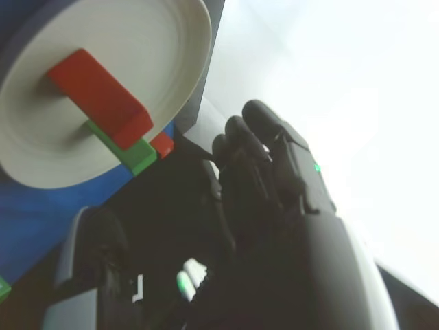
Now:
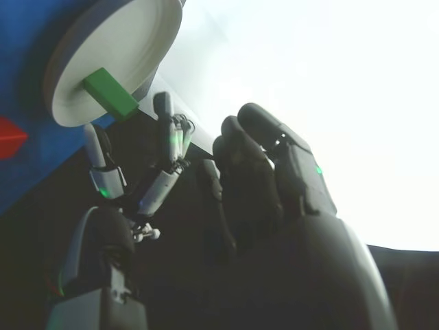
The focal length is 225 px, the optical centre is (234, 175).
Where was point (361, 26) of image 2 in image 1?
out of view
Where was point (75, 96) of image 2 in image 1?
[81, 147]
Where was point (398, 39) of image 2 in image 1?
out of view
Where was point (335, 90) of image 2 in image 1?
out of view
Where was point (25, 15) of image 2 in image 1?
out of view
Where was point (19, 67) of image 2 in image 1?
out of view
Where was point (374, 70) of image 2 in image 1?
out of view
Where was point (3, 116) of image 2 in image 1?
out of view
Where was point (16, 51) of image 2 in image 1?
out of view
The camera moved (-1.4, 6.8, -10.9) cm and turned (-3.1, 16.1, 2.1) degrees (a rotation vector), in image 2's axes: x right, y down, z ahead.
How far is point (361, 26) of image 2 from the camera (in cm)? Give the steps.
Same point in image 1: out of view, so can't triangulate
Depth by eye ≈ 36.3 cm
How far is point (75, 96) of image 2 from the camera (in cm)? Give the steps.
Same point in image 1: (81, 147)
Lens distortion: small
With the camera's turn undone = (81, 147) rotated by (3.1, -16.1, -2.1) degrees = (-41, 133)
Shift in x = -41 - 75 = -116 px
Pixels from centre = -41 - 234 = -275 px
Depth = (focal length × move right - pixels from centre × move ahead) / shift = (225 × (-1.4) - (-275) × (-10.9)) / (-116) = (-315 - 2997.5) / (-116) = -3312.5 / (-116) = 28.6 cm
